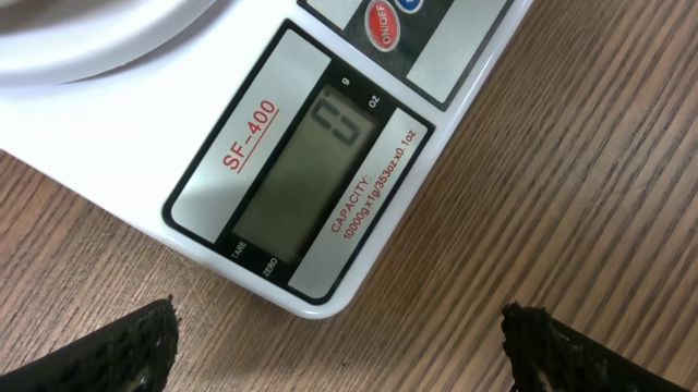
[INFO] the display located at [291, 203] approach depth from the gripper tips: 0.023 m
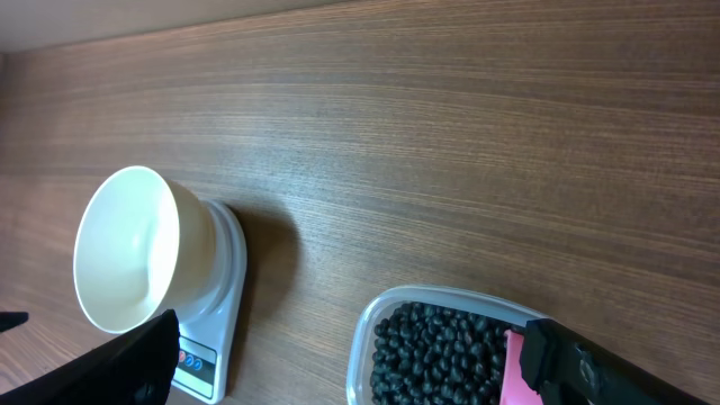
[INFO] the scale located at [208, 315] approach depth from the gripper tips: 0.240 m
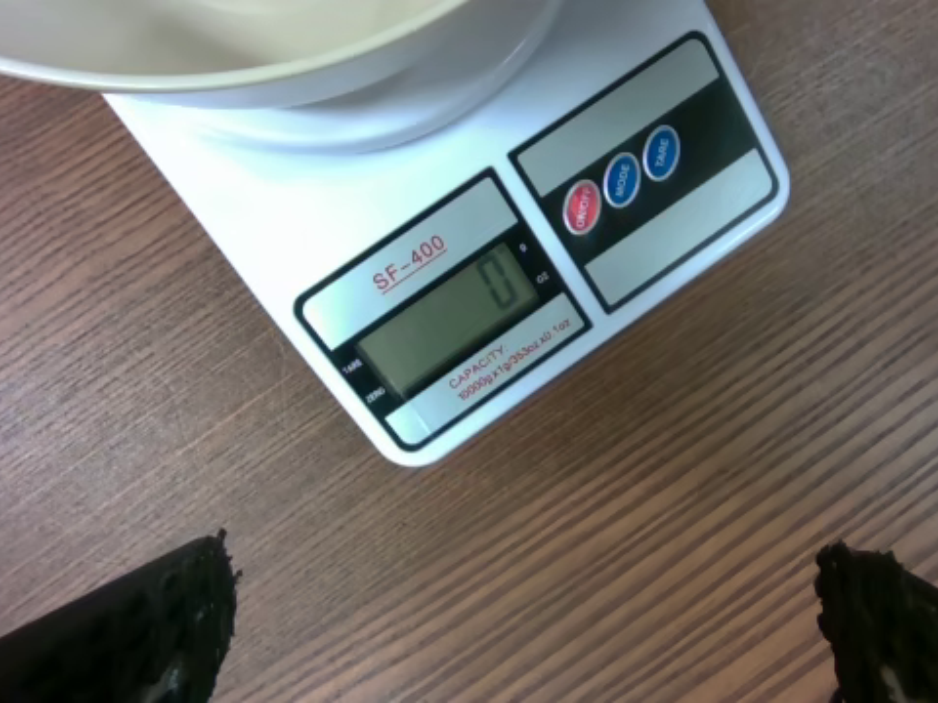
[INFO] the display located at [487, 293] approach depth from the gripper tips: 0.102 m
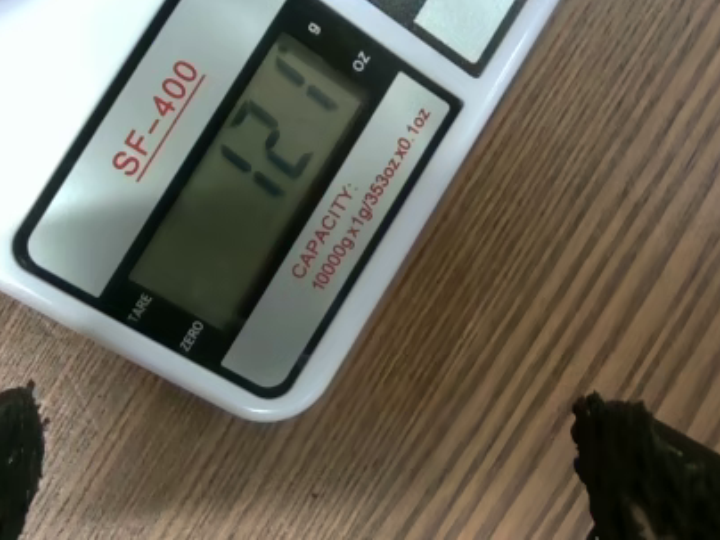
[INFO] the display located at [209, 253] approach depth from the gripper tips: 0.020 m
